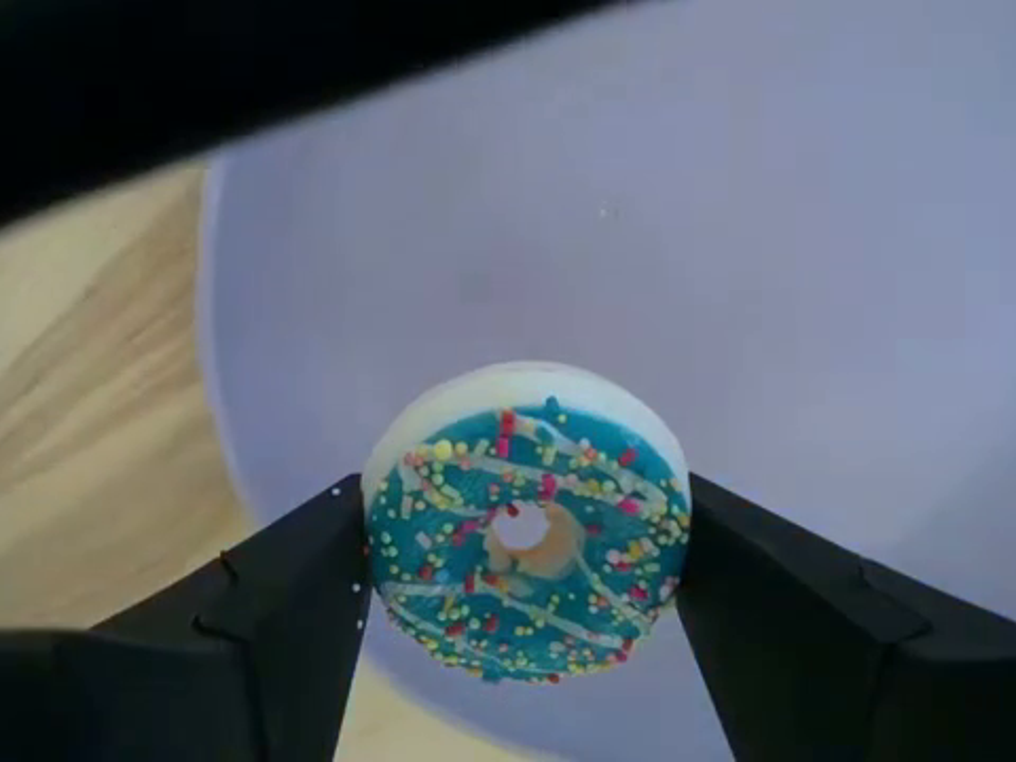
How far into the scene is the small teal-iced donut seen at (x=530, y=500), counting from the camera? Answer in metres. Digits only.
0.087
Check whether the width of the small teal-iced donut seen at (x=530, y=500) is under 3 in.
yep
